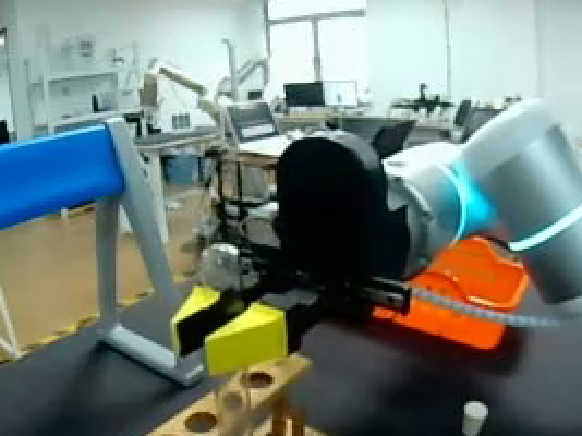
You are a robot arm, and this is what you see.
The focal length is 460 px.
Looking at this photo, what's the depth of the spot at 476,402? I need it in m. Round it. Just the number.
0.42
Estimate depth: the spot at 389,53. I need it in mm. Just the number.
5454
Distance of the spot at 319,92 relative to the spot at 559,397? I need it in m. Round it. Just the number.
5.94
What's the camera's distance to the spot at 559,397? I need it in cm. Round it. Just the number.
41
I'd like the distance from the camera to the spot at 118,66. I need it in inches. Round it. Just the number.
188
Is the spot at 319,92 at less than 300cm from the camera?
no
